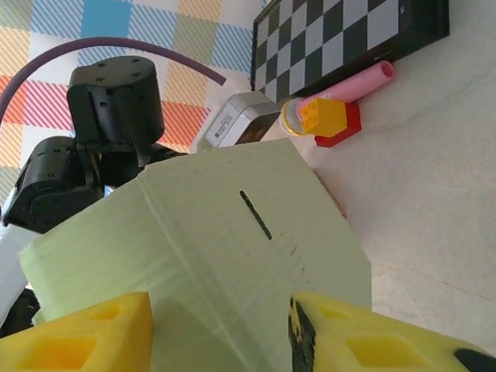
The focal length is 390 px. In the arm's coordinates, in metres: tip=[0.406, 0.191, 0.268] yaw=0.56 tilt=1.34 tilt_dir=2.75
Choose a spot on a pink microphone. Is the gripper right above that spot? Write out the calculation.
Pink microphone: pixel (349, 90)
Where the gripper would land: (219, 312)
Error right in the image ~ -0.186 m (measured parallel to the ground, though from here the point appears right of the landing spot)
Error up in the image ~ 0.256 m
Image right, in the arm's axes = (cos(yaw), sin(yaw)) = (cos(0.56), sin(0.56)) = (0.847, 0.531)
Image up, in the arm's axes = (-sin(yaw), cos(yaw)) = (-0.531, 0.847)
Move = error right * image right + error up * image up = -0.186 * (0.847, 0.531) + 0.256 * (-0.531, 0.847) = (-0.293, 0.118) m
Goal = tip + move = (0.406, 0.191) + (-0.293, 0.118) = (0.113, 0.309) m
Distance to move = sqrt((-0.293)**2 + 0.118**2) = 0.316 m
Lined up (within 0.02 m)? 0.316 >= 0.02, so no
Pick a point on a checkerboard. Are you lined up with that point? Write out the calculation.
Checkerboard: pixel (347, 13)
Where the gripper would land: (219, 312)
Error right in the image ~ -0.145 m (measured parallel to the ground, though from here the point appears right of the landing spot)
Error up in the image ~ 0.324 m
Image right, in the arm's axes = (cos(yaw), sin(yaw)) = (cos(0.56), sin(0.56)) = (0.847, 0.531)
Image up, in the arm's axes = (-sin(yaw), cos(yaw)) = (-0.531, 0.847)
Move = error right * image right + error up * image up = -0.145 * (0.847, 0.531) + 0.324 * (-0.531, 0.847) = (-0.295, 0.197) m
Goal = tip + move = (0.406, 0.191) + (-0.295, 0.197) = (0.111, 0.388) m
Distance to move = sqrt((-0.295)**2 + 0.197**2) = 0.355 m
Lined up (within 0.02 m)? 0.355 >= 0.02, so no
